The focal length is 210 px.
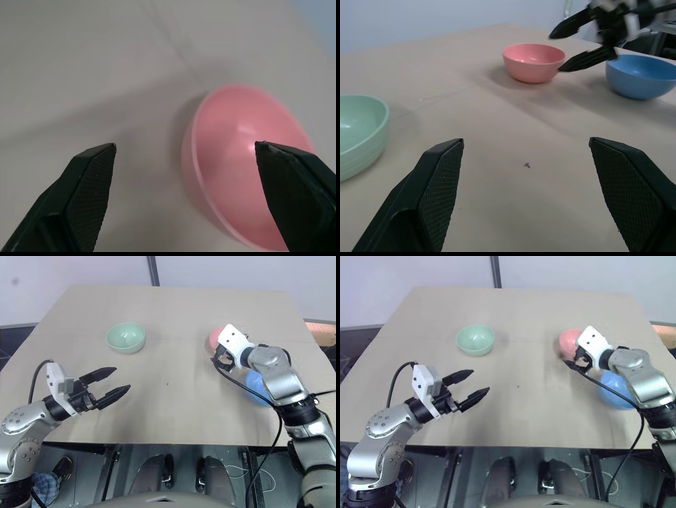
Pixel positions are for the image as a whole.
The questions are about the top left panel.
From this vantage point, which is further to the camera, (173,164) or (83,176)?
(173,164)

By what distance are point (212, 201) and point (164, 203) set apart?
4.9 centimetres

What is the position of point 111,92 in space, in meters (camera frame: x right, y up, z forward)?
(-0.052, 0.031, 0.192)

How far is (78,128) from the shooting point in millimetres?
166

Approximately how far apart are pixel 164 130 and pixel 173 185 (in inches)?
2.05

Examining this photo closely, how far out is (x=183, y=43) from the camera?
0.863ft

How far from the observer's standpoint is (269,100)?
210 millimetres

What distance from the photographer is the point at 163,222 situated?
6.40 inches

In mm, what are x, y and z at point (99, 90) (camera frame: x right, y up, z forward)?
(-61, 32, 187)

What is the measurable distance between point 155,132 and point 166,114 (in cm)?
2.5

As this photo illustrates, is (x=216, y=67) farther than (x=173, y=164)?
Yes

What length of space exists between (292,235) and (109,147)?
3.07 inches

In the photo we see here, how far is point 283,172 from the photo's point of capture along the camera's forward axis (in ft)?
0.252

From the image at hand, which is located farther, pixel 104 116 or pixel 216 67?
pixel 216 67

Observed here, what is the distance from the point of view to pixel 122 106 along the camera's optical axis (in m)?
0.192

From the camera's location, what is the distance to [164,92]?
0.722 ft

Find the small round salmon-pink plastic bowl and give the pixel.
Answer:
[248,158]

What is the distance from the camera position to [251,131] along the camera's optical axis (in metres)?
0.226
